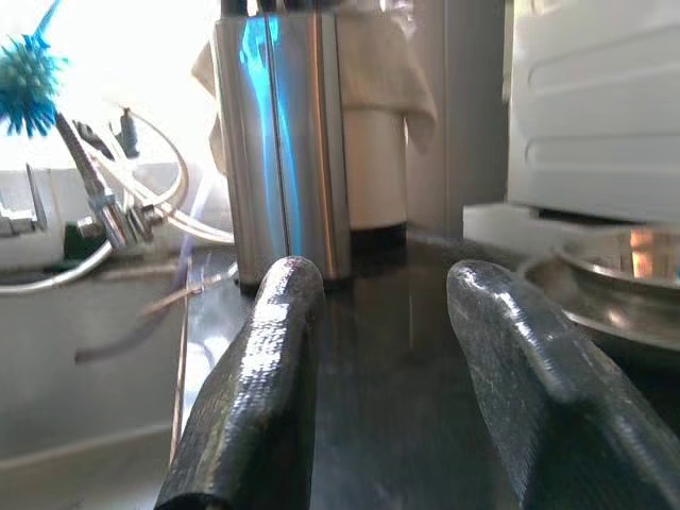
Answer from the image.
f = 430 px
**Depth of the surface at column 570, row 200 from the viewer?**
The depth is 46.7 cm.

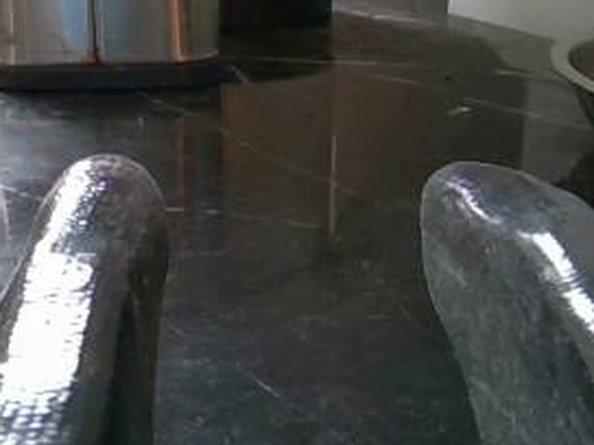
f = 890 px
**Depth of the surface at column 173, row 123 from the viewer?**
The depth is 35.1 cm.

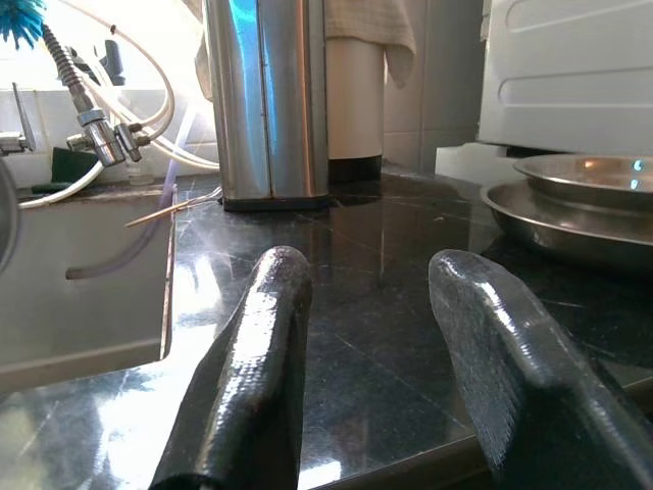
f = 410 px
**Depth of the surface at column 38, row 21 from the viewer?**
The depth is 35.6 cm.

